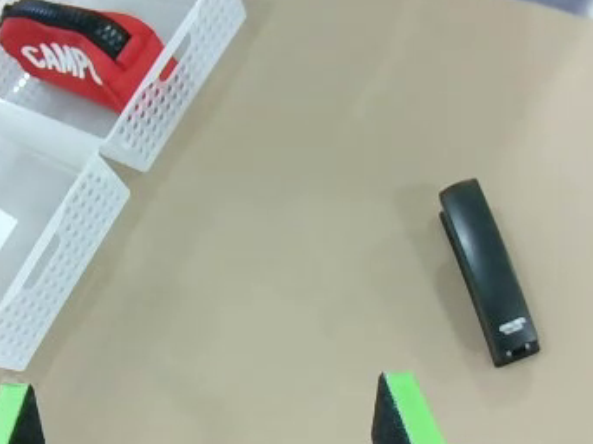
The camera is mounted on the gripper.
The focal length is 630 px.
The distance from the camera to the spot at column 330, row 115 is fifty-two centimetres.
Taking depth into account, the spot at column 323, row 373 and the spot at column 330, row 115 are twenty-one centimetres apart.
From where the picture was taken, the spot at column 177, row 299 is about fifty centimetres away.
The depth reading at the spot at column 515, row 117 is forty-seven centimetres.
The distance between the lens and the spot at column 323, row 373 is forty-three centimetres.
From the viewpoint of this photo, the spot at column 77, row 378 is forty-nine centimetres away.
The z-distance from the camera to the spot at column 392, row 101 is fifty-one centimetres.
